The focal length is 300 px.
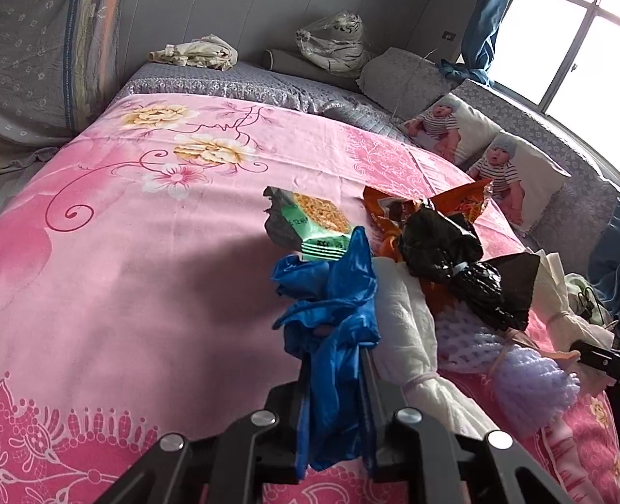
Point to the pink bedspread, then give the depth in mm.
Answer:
[91, 297], 150 mm

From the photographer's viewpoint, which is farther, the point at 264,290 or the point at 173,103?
the point at 173,103

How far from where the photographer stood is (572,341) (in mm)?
184

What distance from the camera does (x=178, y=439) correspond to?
0.196ft

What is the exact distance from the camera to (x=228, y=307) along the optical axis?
17.7 cm

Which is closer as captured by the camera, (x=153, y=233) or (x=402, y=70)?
(x=153, y=233)

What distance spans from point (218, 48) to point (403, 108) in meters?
1.180

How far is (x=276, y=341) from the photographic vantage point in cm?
16.9

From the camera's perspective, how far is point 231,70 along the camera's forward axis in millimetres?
1416

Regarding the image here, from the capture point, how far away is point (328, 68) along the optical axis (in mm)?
1840

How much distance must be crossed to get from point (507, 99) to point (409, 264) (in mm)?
1713

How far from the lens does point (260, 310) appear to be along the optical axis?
0.599ft

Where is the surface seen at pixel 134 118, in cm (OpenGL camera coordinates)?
(-25.6, 20.2, -34.9)

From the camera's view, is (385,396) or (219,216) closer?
(385,396)

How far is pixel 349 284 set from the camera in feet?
0.392

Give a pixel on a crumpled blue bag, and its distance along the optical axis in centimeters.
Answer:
(328,307), 10.9 centimeters

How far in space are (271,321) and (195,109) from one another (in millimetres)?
388

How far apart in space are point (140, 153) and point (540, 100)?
2142mm

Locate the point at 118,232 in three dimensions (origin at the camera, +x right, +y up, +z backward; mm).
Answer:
(-147, 20, -195)
